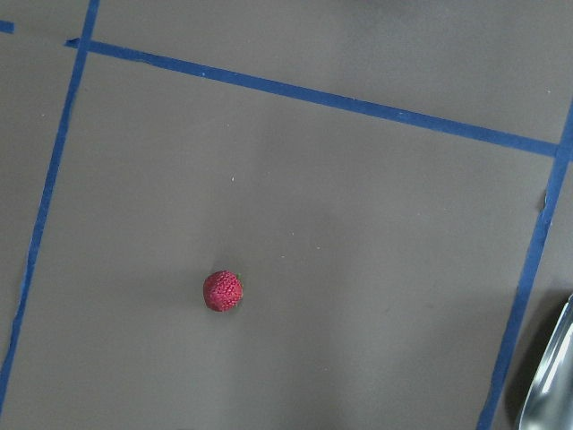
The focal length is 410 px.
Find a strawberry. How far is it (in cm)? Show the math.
Location: (221, 287)
Endpoints: (222, 270), (222, 311)
Size in the image = 311 - 270 = 41 px
Physical size: about 3.1 cm
Distance = focal length * physical size / size in the image = 410 * 3.1 / 41 = 31.0 cm
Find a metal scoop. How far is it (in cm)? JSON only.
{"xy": [548, 408], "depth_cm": 29.7}
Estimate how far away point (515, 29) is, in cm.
30.9
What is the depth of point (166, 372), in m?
0.348
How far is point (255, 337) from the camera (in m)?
0.338
